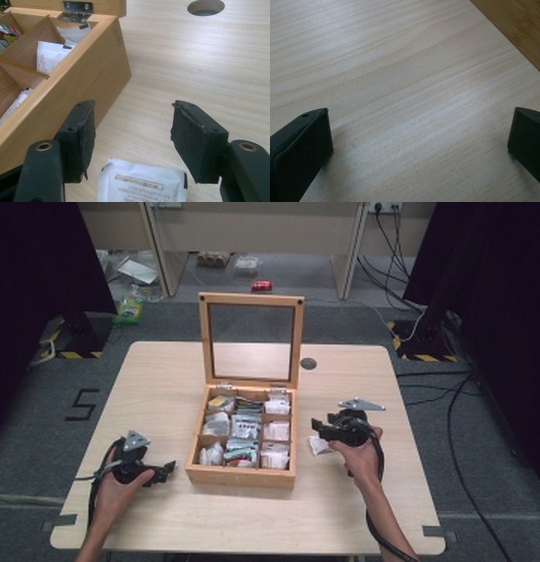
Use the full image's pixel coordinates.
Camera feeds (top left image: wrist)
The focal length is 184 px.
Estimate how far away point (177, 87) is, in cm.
18.9
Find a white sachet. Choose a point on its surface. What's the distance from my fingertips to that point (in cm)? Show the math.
Where the fingertips would meet: at (131, 111), depth ≈ 11.2 cm
White sachet: at (143, 182), depth ≈ 13.0 cm
Ahead = object depth - fingertip depth = 13.0 - 11.2 = 1.8 cm
Right of the fingertips ≈ 1.0 cm
Down from the fingertips ≈ 5.1 cm
Distance = √(ahead² + right² + down²) = √(1.8² + 1.0² + 5.1²) = 5.5 cm
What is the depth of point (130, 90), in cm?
20.1
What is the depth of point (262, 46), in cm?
19.8
